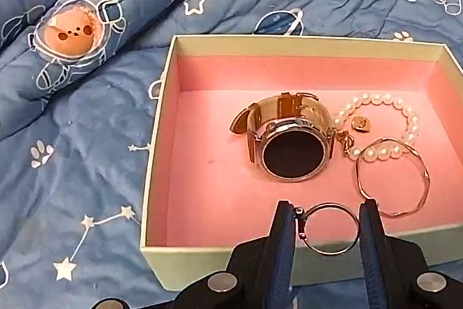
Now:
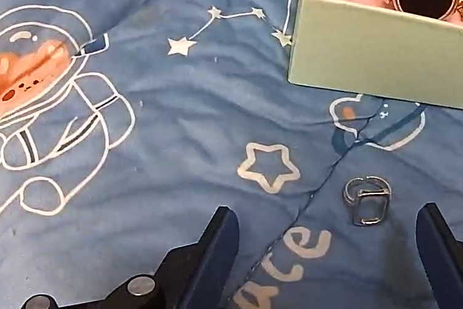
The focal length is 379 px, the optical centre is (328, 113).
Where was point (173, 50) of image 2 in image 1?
[59, 274]
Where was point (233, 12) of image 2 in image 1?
[105, 214]
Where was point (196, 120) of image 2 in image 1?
out of view
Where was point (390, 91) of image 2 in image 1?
hidden
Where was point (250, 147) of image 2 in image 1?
out of view
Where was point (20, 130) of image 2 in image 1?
out of view
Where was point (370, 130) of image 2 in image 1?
out of view
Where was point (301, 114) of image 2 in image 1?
out of view
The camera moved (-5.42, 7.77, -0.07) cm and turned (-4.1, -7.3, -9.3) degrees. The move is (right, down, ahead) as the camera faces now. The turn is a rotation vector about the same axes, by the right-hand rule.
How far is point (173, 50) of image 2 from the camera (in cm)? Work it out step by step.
In image 1: (59, 274)
Lens distortion: too large to triangulate
Depth ≈ 16.2 cm
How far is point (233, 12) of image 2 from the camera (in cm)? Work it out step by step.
In image 1: (105, 214)
Lens distortion: too large to triangulate
Depth ≈ 19.2 cm
